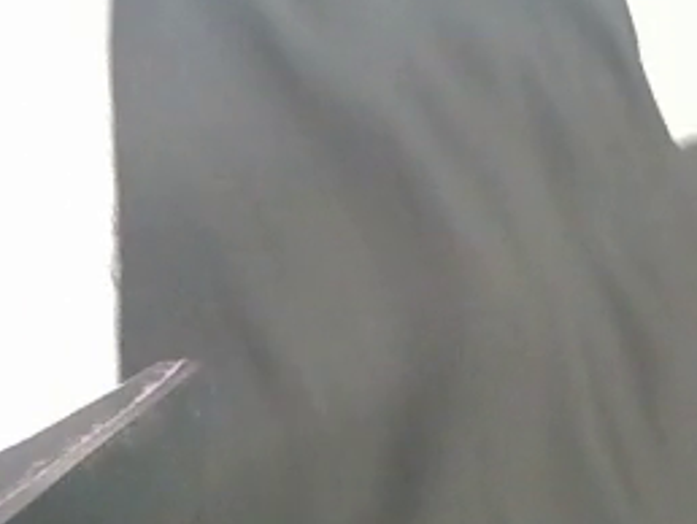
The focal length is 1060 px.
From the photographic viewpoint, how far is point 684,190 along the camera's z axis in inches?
11.19

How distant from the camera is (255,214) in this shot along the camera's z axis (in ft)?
0.903

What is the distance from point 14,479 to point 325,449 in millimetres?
176

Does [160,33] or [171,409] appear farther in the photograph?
[160,33]

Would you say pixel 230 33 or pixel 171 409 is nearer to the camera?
pixel 171 409

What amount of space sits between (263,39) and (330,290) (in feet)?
0.217

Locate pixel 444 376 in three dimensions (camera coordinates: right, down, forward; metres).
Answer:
(0.026, 0.030, 0.280)

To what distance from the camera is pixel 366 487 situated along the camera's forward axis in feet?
0.914

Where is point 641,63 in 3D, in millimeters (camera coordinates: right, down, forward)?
(80, -54, 283)

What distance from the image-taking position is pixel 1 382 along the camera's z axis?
27.1cm

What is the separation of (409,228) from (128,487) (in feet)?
0.531

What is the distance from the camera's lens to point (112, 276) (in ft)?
0.895

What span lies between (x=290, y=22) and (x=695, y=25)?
11.1cm

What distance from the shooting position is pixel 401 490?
0.917 feet

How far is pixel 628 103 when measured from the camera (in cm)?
28.3

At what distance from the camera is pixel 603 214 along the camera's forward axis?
283mm

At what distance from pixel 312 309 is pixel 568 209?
73 millimetres

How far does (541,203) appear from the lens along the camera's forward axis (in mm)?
281

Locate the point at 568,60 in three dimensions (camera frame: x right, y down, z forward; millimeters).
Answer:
(60, -54, 281)

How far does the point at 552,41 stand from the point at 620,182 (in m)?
0.042
